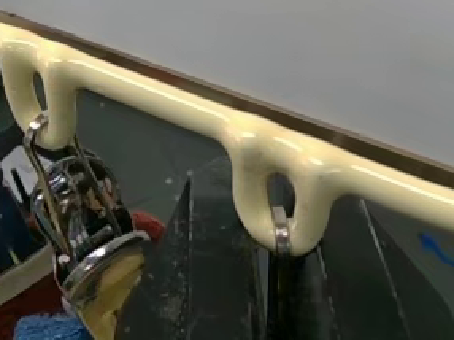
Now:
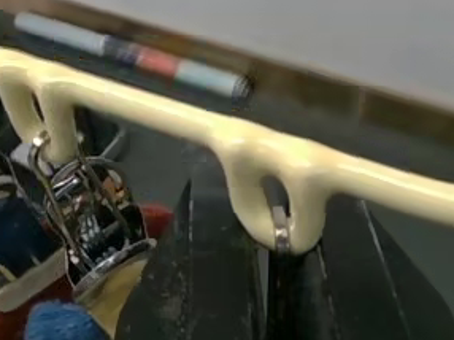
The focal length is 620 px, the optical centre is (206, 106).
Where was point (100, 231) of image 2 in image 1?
moved
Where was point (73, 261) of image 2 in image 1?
moved
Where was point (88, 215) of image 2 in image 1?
moved
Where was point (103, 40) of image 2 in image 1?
hidden
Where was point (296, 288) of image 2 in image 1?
on the gripper
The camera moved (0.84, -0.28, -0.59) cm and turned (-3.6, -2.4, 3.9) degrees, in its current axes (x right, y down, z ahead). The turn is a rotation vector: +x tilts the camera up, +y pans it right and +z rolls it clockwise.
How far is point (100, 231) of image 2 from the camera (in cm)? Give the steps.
Same point in image 1: it moved, so can't triangulate
Depth ≈ 10.3 cm
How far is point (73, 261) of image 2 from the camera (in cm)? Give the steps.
Same point in image 1: it moved, so can't triangulate
Depth ≈ 10.4 cm
